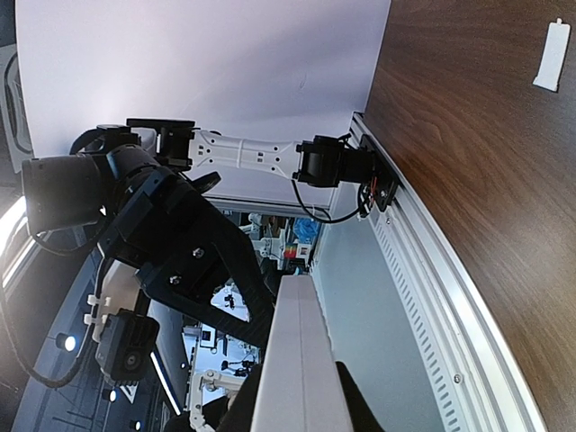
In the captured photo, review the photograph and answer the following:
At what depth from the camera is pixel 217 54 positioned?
0.594 meters

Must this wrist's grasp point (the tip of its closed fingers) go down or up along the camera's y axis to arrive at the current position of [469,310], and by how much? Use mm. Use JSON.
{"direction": "down", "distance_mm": 46}

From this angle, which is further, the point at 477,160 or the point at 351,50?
the point at 351,50

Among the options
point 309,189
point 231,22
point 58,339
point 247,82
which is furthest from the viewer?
point 58,339

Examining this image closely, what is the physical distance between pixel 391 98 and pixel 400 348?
416 mm

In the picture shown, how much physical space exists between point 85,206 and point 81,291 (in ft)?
12.524

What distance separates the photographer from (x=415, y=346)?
0.353 m

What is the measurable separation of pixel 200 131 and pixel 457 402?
20.90 inches

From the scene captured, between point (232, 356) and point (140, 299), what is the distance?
363.6 cm

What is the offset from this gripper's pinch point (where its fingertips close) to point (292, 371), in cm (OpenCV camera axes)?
(-0.2, -1.3, -1.9)

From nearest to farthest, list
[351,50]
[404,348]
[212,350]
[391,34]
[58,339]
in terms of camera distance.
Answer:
[404,348] < [391,34] < [351,50] < [58,339] < [212,350]

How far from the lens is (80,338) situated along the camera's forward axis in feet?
9.202

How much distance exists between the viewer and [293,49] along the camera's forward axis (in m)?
0.593

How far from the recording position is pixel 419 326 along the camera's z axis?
1.151 ft

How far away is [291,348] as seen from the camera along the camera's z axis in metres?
0.086

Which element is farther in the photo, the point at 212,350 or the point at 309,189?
the point at 212,350

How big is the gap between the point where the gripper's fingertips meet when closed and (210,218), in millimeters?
101

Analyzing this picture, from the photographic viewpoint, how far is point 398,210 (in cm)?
46.1

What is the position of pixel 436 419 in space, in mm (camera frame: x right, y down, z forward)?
(167, 239, 272)

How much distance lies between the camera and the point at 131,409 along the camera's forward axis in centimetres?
361.2

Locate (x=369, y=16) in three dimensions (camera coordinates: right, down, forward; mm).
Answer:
(164, -421, 544)

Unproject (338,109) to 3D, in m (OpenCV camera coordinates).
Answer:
(0.108, -0.243, 0.678)

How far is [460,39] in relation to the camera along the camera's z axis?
297 millimetres

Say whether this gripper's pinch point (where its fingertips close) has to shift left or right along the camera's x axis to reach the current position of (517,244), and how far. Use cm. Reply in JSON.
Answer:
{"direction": "right", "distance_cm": 19.6}

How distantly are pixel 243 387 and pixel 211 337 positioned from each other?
3.676 m

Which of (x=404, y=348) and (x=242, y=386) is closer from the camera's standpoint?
(x=242, y=386)

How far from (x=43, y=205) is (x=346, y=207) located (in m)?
0.630
